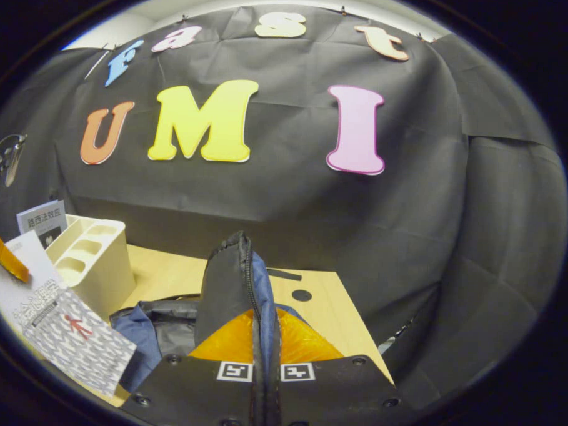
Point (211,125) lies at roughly 535 mm from the camera.
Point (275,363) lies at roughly 65 mm from the camera.
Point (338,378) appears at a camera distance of 49 mm.
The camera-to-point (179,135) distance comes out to 544 mm.
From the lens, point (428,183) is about 510 mm away.
